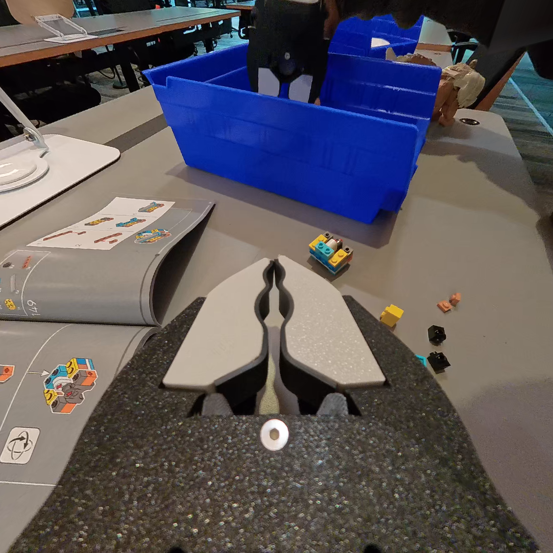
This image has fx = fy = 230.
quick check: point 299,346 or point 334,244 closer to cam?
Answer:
point 299,346
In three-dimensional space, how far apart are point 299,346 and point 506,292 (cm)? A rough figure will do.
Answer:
24
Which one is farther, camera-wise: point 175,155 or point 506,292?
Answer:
point 175,155
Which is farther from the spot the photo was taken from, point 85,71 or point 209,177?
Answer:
point 85,71
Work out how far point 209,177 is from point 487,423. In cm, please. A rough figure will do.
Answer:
36
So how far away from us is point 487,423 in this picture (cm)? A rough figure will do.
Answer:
15
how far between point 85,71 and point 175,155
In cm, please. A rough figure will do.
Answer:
179
